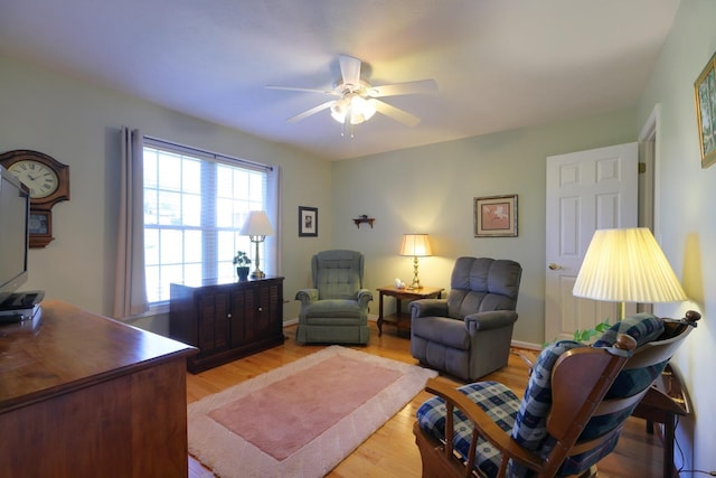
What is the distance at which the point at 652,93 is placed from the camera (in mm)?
2463

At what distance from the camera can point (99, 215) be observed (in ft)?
9.12

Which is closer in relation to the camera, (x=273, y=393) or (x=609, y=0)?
(x=609, y=0)

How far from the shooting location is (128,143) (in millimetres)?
2867

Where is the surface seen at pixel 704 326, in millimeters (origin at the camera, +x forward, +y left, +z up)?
(1406, -1478, -372)

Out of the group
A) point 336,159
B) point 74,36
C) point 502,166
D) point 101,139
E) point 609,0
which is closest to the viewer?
point 609,0

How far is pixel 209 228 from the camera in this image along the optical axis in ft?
12.1

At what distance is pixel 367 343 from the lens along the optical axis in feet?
12.3

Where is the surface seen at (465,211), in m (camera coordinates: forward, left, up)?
(4.05, -1.33, 0.34)

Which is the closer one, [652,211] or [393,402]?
[393,402]

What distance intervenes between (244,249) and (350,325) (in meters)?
1.63

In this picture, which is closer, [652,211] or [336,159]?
[652,211]

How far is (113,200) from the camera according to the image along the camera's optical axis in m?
2.87

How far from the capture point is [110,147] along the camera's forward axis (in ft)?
9.34

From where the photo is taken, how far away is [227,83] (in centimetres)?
265

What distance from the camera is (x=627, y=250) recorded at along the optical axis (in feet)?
5.04

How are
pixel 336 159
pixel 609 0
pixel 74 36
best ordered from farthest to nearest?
1. pixel 336 159
2. pixel 74 36
3. pixel 609 0

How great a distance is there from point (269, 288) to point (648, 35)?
12.1 ft

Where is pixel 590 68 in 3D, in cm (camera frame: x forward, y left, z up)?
(242, -171, 125)

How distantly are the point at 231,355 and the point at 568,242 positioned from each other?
11.6 feet

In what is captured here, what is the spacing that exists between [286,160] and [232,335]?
239 centimetres

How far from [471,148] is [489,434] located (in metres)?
3.54

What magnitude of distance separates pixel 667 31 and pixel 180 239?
4161 mm
